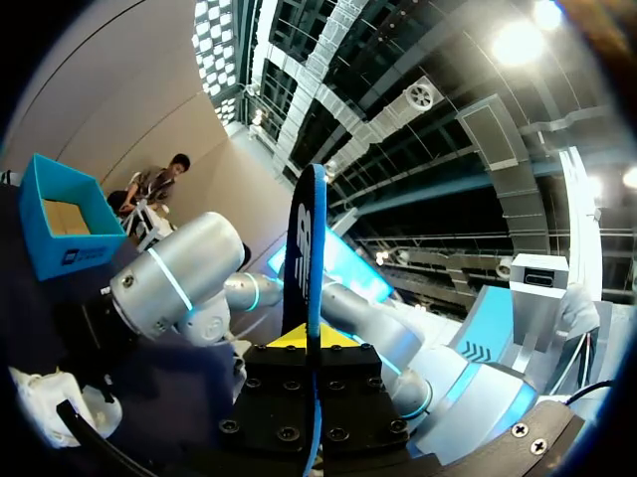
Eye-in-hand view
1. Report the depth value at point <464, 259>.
516.5 cm
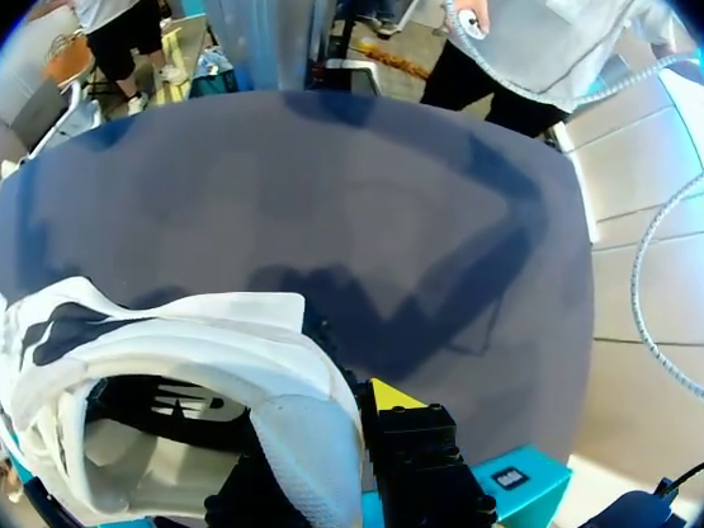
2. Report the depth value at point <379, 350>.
33.9 cm
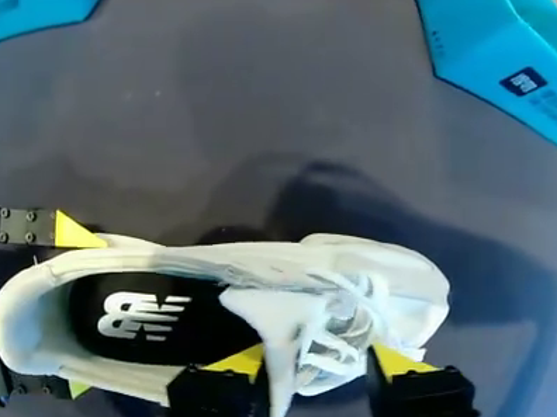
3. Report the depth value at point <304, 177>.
24.0 cm
